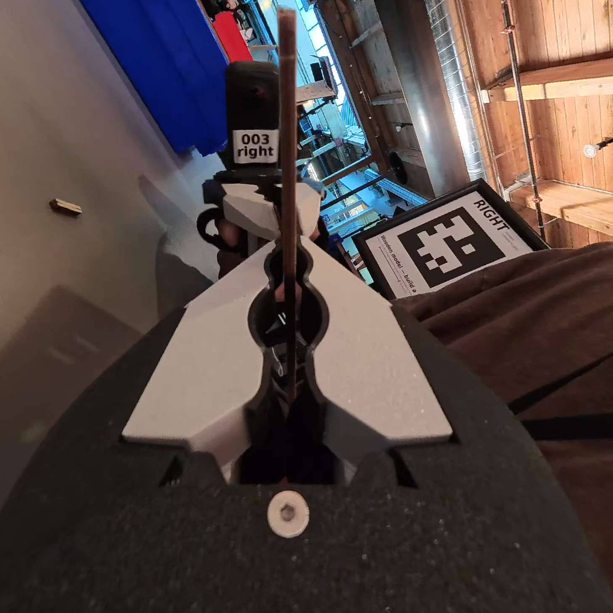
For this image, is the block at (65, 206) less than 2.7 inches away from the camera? Nope
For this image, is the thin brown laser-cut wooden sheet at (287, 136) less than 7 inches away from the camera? Yep
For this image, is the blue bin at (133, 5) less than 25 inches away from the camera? Yep
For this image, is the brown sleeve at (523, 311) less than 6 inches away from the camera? Nope
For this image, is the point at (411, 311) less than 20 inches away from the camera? Yep
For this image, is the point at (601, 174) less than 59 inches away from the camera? Nope
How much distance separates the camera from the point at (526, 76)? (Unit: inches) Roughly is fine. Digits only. 129
